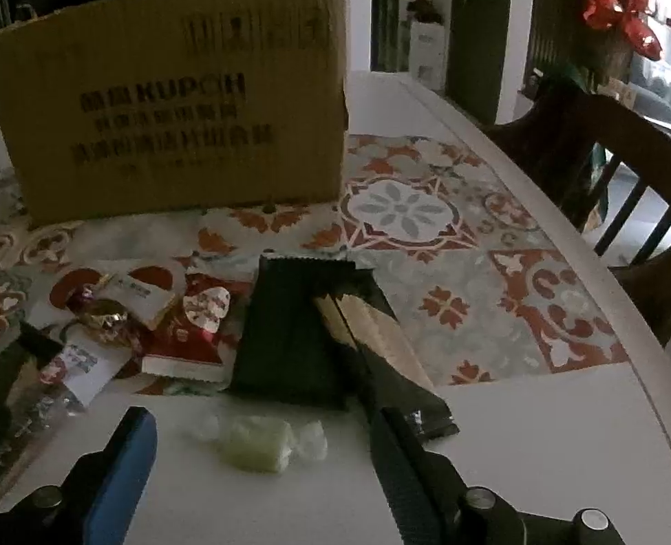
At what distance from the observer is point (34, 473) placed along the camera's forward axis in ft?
0.41

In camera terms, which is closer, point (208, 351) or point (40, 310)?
point (208, 351)

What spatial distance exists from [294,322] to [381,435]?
0.294 ft

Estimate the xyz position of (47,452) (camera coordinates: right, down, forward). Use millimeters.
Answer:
(-116, 74, 133)

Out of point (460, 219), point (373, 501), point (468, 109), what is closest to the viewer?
point (373, 501)

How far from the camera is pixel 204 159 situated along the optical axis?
0.834 ft

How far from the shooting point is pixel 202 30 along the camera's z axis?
200 millimetres

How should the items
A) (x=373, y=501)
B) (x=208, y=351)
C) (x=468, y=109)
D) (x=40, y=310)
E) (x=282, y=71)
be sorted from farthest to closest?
(x=468, y=109) → (x=282, y=71) → (x=40, y=310) → (x=208, y=351) → (x=373, y=501)

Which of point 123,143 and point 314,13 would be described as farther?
point 123,143

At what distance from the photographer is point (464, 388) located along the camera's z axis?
17.9cm

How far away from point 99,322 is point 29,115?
156mm

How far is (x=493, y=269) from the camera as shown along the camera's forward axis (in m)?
0.25

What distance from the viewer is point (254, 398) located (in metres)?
0.17

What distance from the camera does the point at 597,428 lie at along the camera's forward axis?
16.3 centimetres

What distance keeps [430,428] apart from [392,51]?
3.85 metres

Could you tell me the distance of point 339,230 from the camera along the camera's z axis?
0.27m

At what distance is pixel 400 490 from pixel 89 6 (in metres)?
0.26

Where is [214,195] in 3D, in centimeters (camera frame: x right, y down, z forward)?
(-8.0, -5.2, 27.3)

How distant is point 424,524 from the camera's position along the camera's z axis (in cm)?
7.4

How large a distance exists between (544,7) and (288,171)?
2487 mm

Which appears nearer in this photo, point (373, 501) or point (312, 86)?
point (373, 501)

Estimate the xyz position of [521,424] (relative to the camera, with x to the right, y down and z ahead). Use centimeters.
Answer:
(8.4, 6.4, 16.5)

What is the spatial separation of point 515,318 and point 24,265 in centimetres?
30.2
